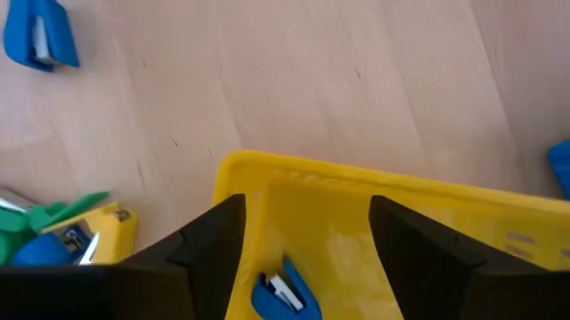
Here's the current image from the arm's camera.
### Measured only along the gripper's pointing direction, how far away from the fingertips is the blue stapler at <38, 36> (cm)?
around 6.4 cm

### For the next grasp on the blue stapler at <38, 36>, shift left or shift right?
left

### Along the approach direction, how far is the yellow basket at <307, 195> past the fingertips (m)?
around 0.042 m

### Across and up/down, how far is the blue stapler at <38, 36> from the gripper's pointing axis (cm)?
left 13.6 cm, then up 6.3 cm

